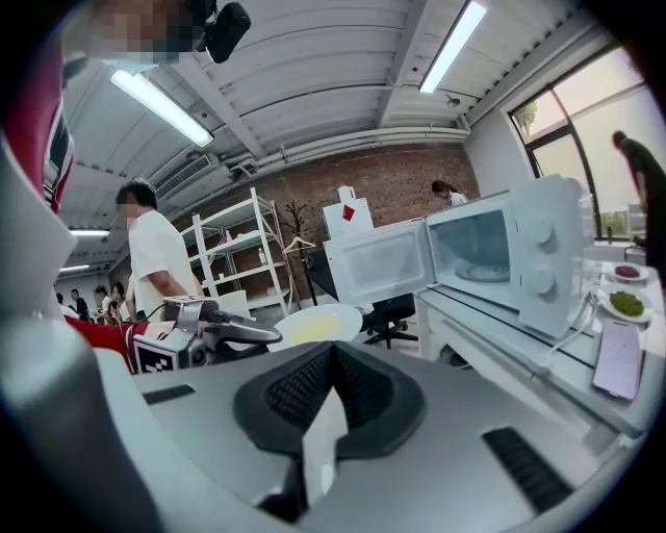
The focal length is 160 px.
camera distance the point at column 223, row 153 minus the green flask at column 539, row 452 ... no green flask visible
